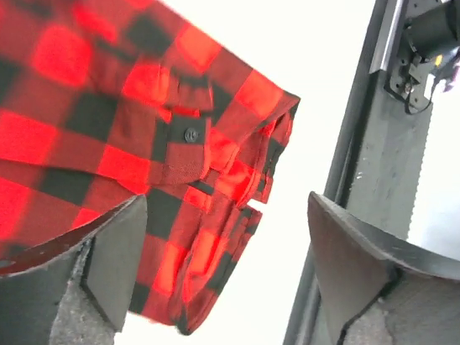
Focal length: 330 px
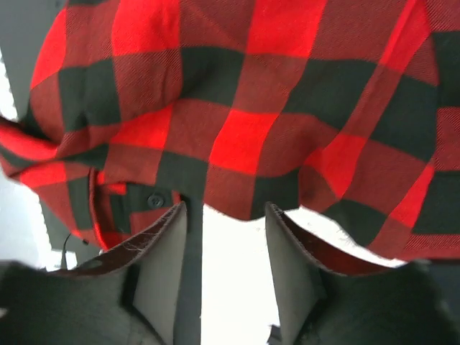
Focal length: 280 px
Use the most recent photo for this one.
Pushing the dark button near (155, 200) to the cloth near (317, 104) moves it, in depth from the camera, closer
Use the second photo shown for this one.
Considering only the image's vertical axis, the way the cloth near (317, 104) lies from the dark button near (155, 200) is up.
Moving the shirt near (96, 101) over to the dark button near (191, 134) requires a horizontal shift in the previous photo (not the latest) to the right.
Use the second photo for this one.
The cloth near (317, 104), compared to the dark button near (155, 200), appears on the right side in the image.
